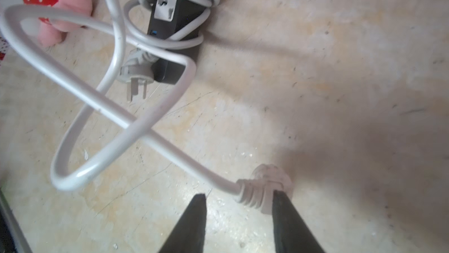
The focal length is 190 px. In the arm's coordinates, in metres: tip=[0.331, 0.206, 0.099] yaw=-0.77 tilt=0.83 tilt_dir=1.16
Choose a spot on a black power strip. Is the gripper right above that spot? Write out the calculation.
Black power strip: at (179, 11)
Where the gripper would land: (257, 198)
Gap right in the picture ≈ -0.073 m
Gap up in the picture ≈ 0.155 m
Picture right, in the arm's axes = (cos(yaw), sin(yaw)) = (cos(-0.77), sin(-0.77)) = (0.718, -0.696)
Picture up, in the arm's axes = (-sin(yaw), cos(yaw)) = (0.696, 0.718)
Move = gap right * picture right + gap up * picture up = -0.073 * (0.718, -0.696) + 0.155 * (0.696, 0.718) = (0.055, 0.162) m
Target = tip + move = (0.331, 0.206) + (0.055, 0.162) = (0.386, 0.368) m
Distance to move = sqrt(0.055^2 + 0.162^2) = 0.171 m
Lined up (within 0.02 m)? 0.171 >= 0.02, so no
